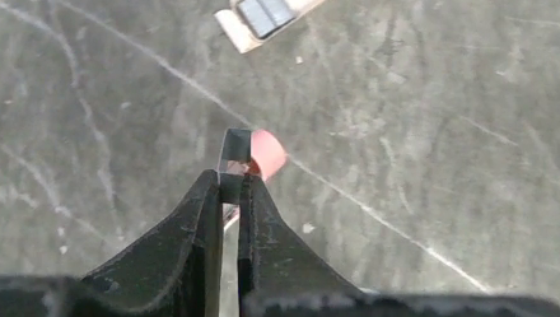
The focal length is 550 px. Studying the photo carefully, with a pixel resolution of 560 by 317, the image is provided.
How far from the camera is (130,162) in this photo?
0.328 m

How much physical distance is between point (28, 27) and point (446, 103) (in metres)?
0.261

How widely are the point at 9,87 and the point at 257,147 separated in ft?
0.594

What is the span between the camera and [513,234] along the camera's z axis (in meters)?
0.315

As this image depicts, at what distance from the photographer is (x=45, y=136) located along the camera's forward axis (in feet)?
1.086

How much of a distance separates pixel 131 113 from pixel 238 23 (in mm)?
85

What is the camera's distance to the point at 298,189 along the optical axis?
0.322m

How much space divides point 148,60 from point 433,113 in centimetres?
17.3

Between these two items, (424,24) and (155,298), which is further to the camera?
(424,24)

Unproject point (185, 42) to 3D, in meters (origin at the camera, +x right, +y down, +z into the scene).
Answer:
(-0.058, -0.071, 0.330)

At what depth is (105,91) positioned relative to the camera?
0.331 m

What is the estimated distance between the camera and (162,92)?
329mm

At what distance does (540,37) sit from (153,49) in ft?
0.752

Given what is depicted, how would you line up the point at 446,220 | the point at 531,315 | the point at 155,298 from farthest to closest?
the point at 446,220 > the point at 155,298 > the point at 531,315

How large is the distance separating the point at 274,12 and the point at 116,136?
0.121 metres

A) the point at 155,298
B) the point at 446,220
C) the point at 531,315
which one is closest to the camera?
the point at 531,315

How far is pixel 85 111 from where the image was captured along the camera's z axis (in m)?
0.331

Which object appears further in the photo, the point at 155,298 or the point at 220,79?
the point at 220,79

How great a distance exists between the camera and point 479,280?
314 mm

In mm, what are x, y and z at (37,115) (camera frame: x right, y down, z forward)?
(-150, -27, 332)

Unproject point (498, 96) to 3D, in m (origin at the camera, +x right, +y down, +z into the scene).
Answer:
(0.125, -0.036, 0.320)

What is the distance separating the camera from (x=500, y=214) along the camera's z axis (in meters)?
0.316

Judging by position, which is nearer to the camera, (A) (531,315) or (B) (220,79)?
(A) (531,315)
